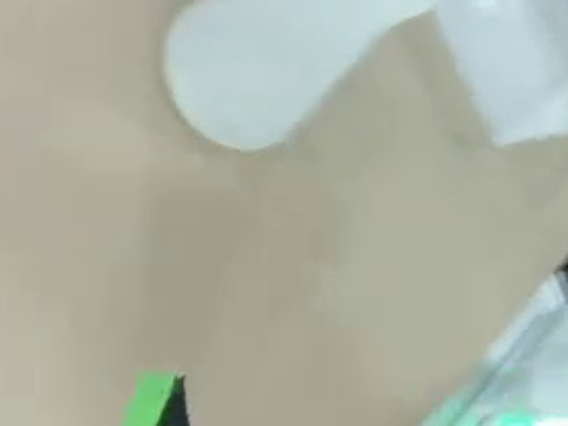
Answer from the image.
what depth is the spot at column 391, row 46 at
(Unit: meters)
Seen from the camera, the spot at column 391, row 46 lies at a depth of 0.601 meters.
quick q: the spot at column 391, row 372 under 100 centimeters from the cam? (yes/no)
Yes
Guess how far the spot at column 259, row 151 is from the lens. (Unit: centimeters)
From the lens, the spot at column 259, row 151 is about 49.4 centimeters away.
